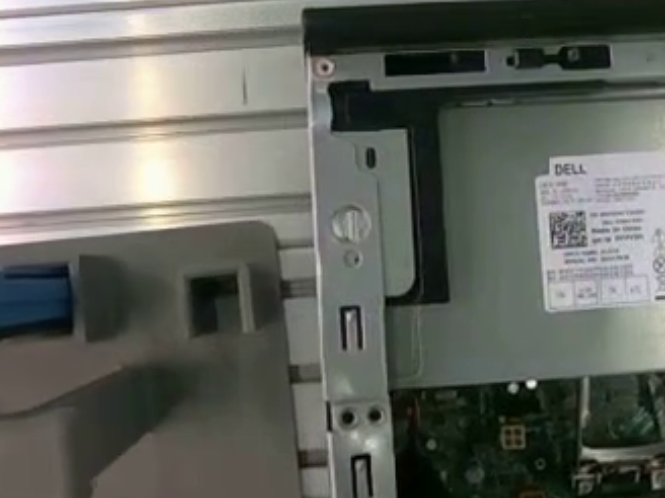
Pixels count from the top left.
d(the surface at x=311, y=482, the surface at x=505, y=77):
231mm
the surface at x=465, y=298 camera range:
219mm
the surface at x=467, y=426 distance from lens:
356mm
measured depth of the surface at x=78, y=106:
381mm
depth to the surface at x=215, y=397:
370mm
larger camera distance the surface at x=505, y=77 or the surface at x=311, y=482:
the surface at x=311, y=482
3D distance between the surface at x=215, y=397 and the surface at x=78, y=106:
151mm
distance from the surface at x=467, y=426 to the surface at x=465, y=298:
154mm
